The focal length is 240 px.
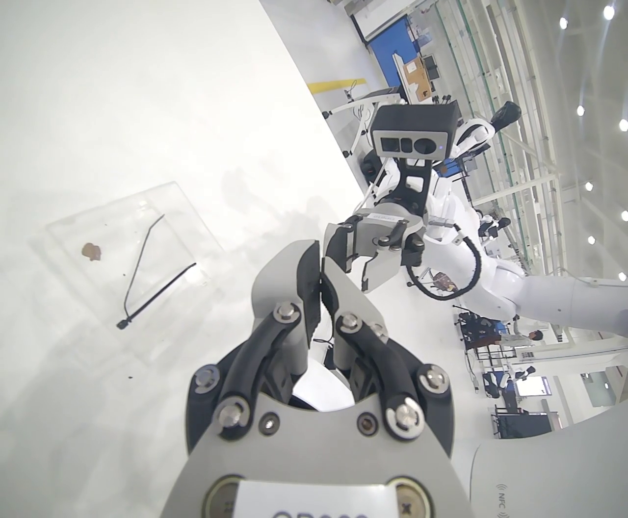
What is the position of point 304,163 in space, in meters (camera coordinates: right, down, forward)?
(-0.029, -0.187, 0.454)

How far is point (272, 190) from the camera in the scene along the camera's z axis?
1.165ft

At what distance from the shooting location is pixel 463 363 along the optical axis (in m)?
4.052

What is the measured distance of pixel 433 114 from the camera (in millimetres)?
185

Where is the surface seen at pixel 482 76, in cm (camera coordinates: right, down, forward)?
(323.9, -367.4, 439.0)

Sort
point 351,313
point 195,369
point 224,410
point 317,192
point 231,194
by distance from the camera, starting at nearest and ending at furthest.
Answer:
point 224,410 < point 351,313 < point 195,369 < point 231,194 < point 317,192

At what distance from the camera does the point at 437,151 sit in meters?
0.199

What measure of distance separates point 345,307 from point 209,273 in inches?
7.46

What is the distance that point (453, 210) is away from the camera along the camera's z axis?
1.035ft

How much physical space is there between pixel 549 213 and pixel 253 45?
688.0cm

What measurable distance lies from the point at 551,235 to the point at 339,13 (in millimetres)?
6407

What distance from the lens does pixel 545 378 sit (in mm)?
4319

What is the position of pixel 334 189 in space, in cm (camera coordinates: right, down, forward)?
(3.3, -15.7, 53.0)

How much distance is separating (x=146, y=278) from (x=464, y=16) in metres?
6.544

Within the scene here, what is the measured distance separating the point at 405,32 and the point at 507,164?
3.571 meters

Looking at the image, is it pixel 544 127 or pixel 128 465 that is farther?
pixel 544 127

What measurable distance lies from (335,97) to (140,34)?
2.924m

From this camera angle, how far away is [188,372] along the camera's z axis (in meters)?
0.199

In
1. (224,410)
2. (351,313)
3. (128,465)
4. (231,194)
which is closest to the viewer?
(224,410)

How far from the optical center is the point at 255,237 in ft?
1.000

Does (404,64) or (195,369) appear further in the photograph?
(404,64)

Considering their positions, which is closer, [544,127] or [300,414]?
[300,414]

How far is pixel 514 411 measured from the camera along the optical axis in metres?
4.182
